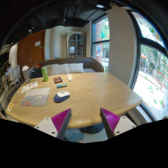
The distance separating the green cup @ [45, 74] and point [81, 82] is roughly 15 inches.
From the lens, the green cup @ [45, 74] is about 23 inches away.
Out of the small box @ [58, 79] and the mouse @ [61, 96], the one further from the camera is the small box.
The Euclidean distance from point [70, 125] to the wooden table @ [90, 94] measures 10 inches.
